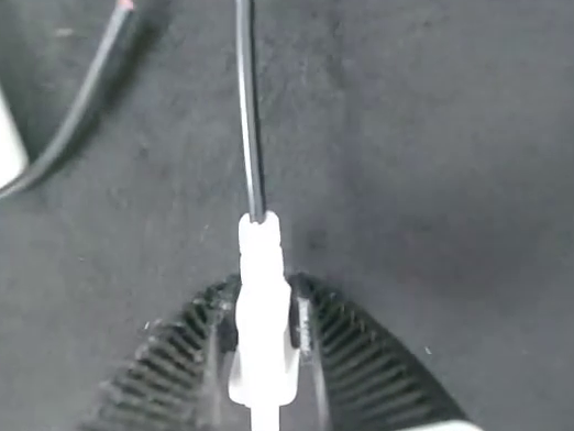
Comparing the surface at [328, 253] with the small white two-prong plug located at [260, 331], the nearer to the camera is the small white two-prong plug located at [260, 331].
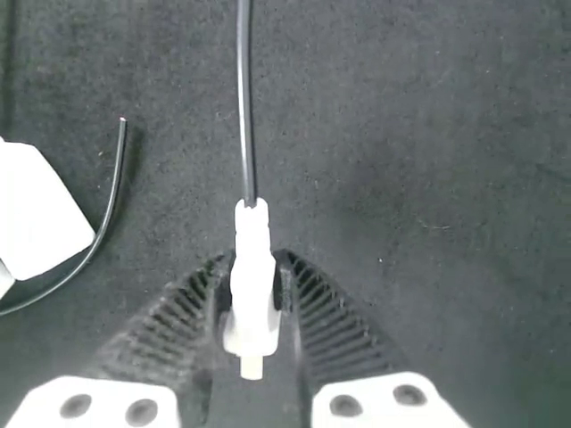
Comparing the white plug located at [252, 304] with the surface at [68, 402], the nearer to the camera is the surface at [68, 402].
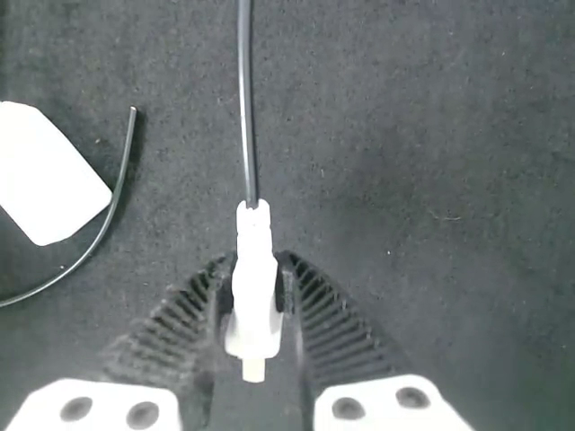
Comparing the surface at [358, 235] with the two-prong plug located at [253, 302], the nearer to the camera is the two-prong plug located at [253, 302].
